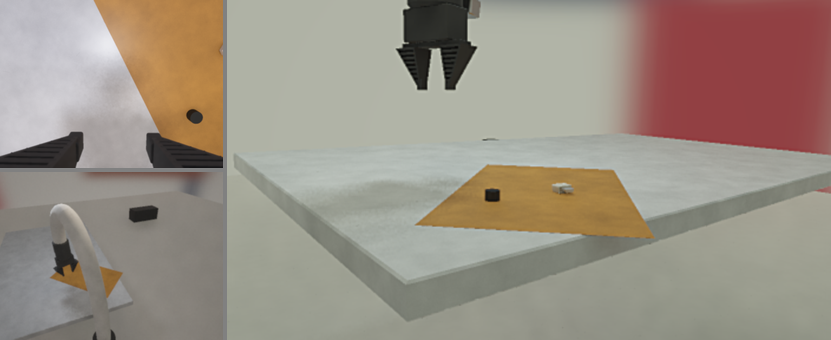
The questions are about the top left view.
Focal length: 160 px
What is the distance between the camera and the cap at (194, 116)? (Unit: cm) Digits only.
22.0

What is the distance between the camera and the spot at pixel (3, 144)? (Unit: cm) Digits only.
24.1

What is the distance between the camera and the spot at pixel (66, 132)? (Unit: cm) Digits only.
23.8

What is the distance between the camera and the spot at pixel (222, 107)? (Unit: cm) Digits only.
23.1

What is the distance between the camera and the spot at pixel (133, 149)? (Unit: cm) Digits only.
24.2

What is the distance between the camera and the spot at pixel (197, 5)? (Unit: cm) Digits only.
20.9

